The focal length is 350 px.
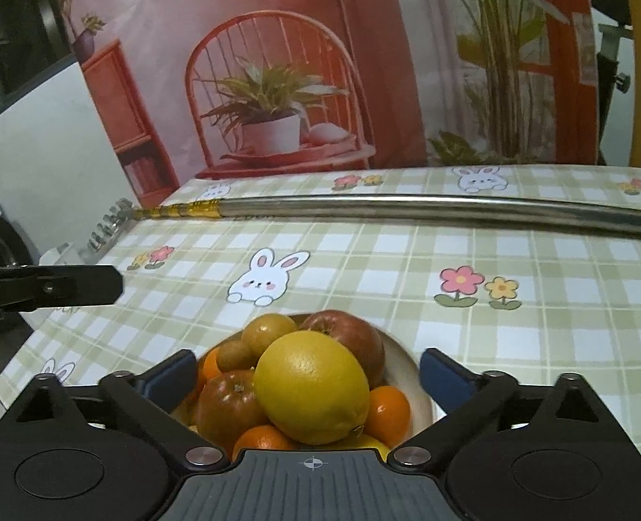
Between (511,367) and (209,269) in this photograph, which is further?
(209,269)

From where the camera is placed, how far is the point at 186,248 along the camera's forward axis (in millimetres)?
483

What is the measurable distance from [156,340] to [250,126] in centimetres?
57.5

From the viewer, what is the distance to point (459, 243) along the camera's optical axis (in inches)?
13.73

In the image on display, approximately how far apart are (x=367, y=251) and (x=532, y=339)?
7.70 inches

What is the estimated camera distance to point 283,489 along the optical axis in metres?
0.049

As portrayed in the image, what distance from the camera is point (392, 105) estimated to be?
2.151 feet

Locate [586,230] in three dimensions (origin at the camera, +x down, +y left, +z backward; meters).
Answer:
(-0.034, -0.289, -0.305)

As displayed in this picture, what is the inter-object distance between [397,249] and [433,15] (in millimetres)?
475

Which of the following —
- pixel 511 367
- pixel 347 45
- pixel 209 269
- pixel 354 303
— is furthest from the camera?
pixel 347 45

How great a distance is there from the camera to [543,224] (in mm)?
333

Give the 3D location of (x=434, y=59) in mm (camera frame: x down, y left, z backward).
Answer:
(-379, -215, -567)

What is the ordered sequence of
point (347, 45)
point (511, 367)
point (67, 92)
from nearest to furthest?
1. point (511, 367)
2. point (347, 45)
3. point (67, 92)

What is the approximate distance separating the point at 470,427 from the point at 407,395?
16.4cm

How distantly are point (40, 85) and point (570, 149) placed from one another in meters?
1.734

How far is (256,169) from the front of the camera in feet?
2.728

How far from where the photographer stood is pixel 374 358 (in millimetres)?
214

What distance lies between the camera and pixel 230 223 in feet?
1.675

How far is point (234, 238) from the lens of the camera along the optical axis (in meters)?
0.471

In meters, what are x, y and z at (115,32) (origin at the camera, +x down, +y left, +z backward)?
(-0.580, 0.510, -0.647)

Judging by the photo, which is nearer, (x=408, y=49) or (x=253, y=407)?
(x=253, y=407)

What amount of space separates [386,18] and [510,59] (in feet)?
0.795
